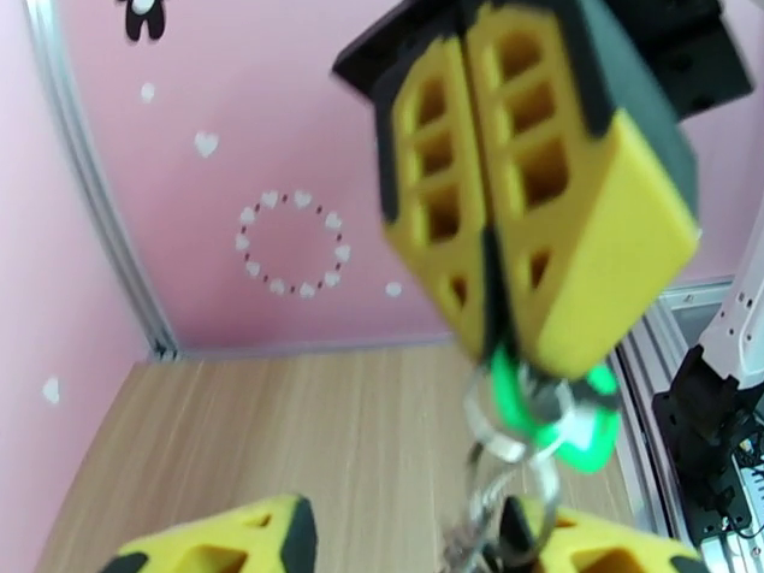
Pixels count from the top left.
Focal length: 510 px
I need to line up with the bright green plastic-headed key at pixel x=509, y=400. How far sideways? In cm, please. 1.3 centimeters right.
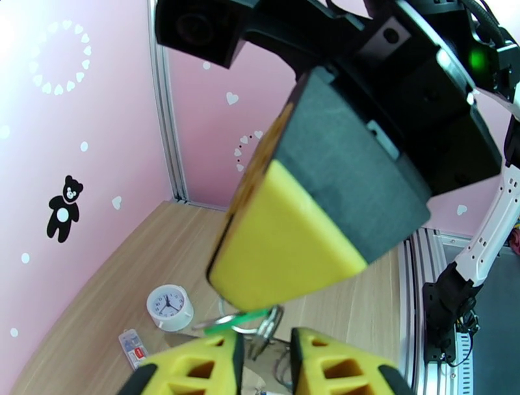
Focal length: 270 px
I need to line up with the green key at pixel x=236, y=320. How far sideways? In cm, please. 1.1 centimeters left.
